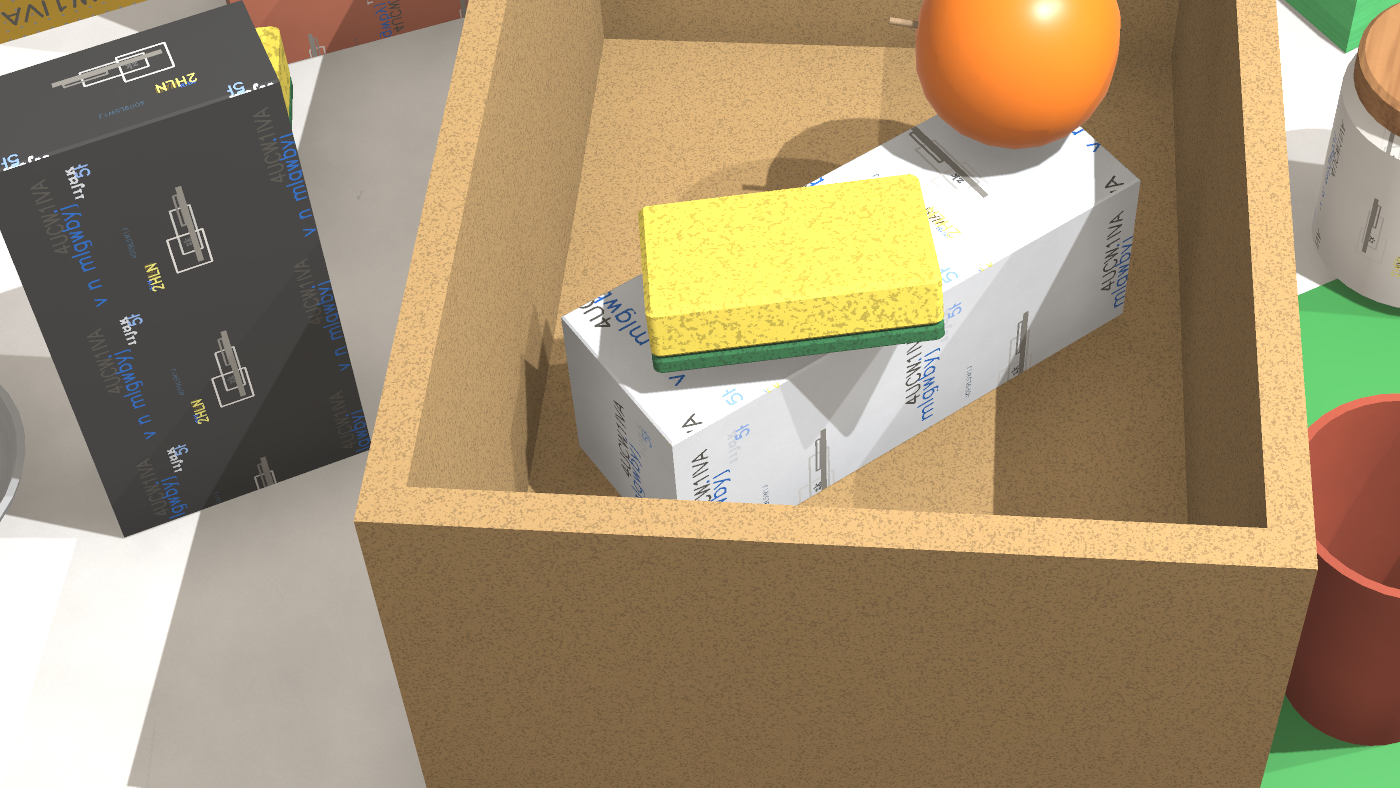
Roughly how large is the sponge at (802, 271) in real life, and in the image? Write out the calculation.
Real span ≈ 9.5 cm
Opposite edges: (644, 290), (936, 255)
Span in pixels = √((936 − 644)² + (290 − 255)²) = 294 px
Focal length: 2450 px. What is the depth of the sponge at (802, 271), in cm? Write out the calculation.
Depth = focal length × real span ÷ span in pixels = 2450 × 9.5 ÷ 294 = 79.2 cm
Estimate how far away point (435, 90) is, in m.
1.02
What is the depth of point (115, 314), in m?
0.80
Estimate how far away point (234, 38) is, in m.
0.77
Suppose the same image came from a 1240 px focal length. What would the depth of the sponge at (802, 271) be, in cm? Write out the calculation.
Depth = focal length × real span ÷ span in pixels = 1240 × 9.5 ÷ 294 = 40.1 cm
